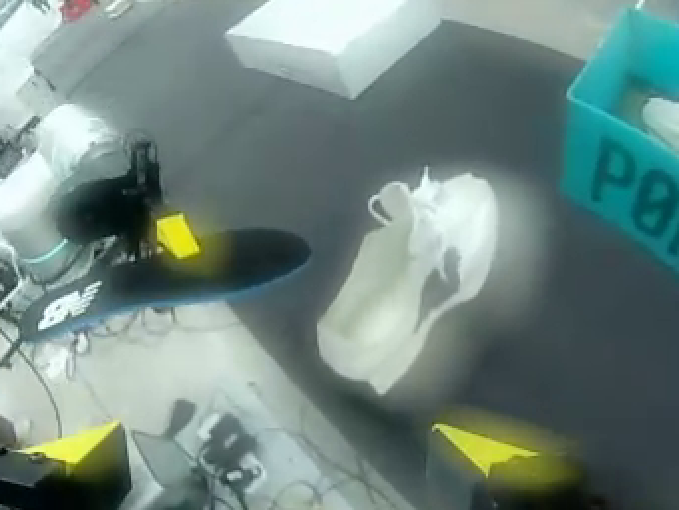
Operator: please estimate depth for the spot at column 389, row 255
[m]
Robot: The spot at column 389, row 255 has a depth from the camera of 0.421 m.
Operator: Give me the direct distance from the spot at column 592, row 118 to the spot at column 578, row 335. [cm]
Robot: The direct distance between the spot at column 592, row 118 and the spot at column 578, row 335 works out to 23.0 cm.
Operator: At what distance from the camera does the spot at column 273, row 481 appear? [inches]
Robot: The depth of the spot at column 273, row 481 is 40.7 in.
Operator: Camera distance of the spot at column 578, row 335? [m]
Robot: From where the picture was taken, the spot at column 578, row 335 is about 0.405 m away.
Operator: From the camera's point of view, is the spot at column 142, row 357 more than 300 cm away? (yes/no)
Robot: no
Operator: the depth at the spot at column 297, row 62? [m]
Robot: The spot at column 297, row 62 is at a depth of 0.745 m.
